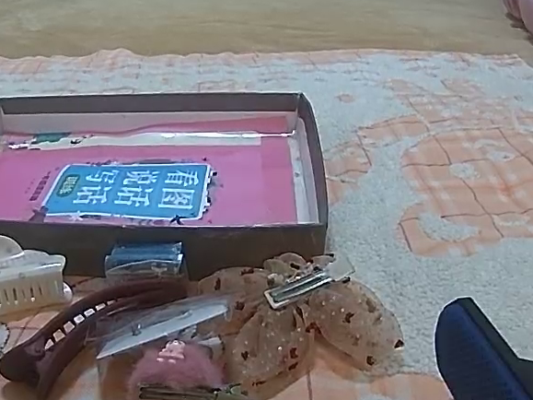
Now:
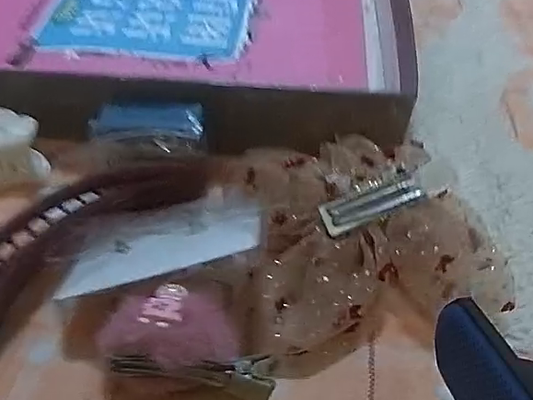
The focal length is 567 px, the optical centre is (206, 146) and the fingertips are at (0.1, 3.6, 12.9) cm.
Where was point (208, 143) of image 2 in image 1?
[186, 269]
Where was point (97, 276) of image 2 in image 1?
[123, 343]
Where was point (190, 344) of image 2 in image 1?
[190, 372]
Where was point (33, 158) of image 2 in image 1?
[61, 285]
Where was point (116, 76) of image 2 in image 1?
[118, 225]
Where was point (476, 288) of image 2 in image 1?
[373, 332]
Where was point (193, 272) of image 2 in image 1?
[187, 332]
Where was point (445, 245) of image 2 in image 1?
[348, 307]
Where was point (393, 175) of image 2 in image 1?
[311, 270]
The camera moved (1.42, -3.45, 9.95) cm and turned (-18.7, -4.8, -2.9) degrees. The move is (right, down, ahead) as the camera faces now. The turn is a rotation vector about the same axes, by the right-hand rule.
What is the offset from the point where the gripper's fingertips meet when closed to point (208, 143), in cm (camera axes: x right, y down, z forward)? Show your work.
Same point in image 1: (186, 269)
Lens distortion: small
Without the rotation = (186, 269) rotated by (18.7, 4.8, 2.9) degrees = (232, 82)
Shift in y = 82 - 143 = -61 px
Pixels from centre = 82 - 146 = -64 px
Depth = (focal length * move down - pixels from centre * move ahead) / shift = (567 * (-3.45) - (-64) * 9.95) / (-61) = (-1956.15 - (-636.8)) / (-61) = -1319.35 / (-61) = 21.6 cm
Right of the camera = (x - centre x) * depth / focal length = (208 - 206) * 21.6 / 567 = 0.1 cm
Down from the camera = (y - centre y) * depth / focal length = (143 - 146) * 21.6 / 567 = -0.1 cm
Offset = (right, down, depth) - fingertips = (0.1, -0.1, 21.6) - (0.1, 3.6, 12.9) = (0.0, -3.7, 8.7) cm
Between the fingers? no
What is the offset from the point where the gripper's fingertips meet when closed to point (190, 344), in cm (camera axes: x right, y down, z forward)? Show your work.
Same point in image 1: (190, 372)
Lens distortion: large, but it has little effect on this depth
Without the rotation = (190, 372) rotated by (18.7, 4.8, 2.9) degrees = (231, 176)
Shift in y = 176 - 344 = -168 px
Pixels from centre = 176 - 146 = 30 px
Depth = (focal length * move down - pixels from centre * move ahead) / shift = (567 * (-3.45) - 30 * 9.95) / (-168) = (-1956.15 - 298.5) / (-168) = -2254.65 / (-168) = 13.4 cm
Right of the camera ~ -0.4 cm
Down from the camera ~ 4.9 cm
Offset = (right, down, depth) - fingertips = (-0.4, 4.9, 13.4) - (0.1, 3.6, 12.9) = (-0.5, 1.3, 0.5) cm
Between the fingers? maybe
